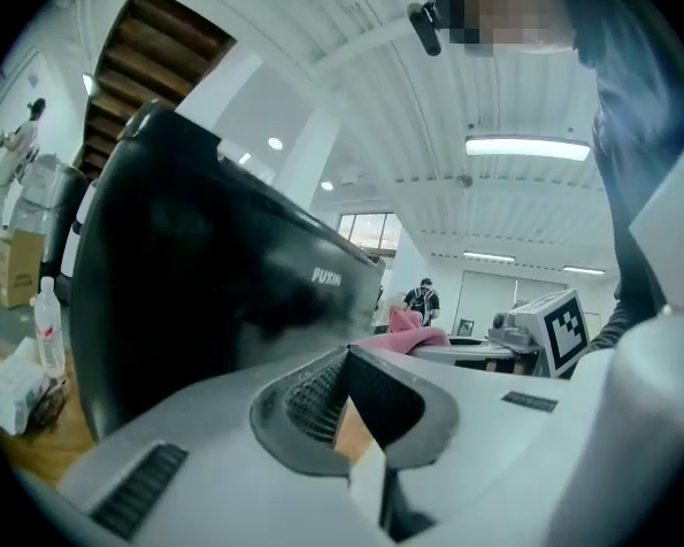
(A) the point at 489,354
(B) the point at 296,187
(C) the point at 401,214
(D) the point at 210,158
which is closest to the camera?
(D) the point at 210,158

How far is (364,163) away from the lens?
194.5 centimetres

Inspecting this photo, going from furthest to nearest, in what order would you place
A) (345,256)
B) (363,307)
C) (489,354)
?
(363,307)
(345,256)
(489,354)

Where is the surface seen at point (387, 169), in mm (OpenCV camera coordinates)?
(648, -1467, 2159)

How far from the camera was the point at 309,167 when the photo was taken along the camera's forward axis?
1.17m

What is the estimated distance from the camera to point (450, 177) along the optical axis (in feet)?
6.48

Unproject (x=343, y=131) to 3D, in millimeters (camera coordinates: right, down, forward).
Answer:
(6, -1499, 1502)

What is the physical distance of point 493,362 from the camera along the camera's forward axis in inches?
4.61

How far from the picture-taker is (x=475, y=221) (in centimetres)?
277.3

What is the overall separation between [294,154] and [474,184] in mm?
2219

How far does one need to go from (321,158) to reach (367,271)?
4.324 ft

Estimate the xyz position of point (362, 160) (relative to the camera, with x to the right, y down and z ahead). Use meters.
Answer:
(0.253, -1.403, 1.889)

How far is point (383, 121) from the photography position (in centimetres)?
147.2

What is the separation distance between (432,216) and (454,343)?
365.2 centimetres

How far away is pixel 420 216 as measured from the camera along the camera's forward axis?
3.34 m

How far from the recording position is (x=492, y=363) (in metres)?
0.12

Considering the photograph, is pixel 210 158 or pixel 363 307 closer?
pixel 210 158

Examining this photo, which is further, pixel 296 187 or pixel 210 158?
pixel 296 187

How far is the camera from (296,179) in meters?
1.10

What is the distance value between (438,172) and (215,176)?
2.69m

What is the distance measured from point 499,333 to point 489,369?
63mm

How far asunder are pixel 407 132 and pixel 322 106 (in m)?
0.98

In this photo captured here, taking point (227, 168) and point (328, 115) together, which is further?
point (328, 115)
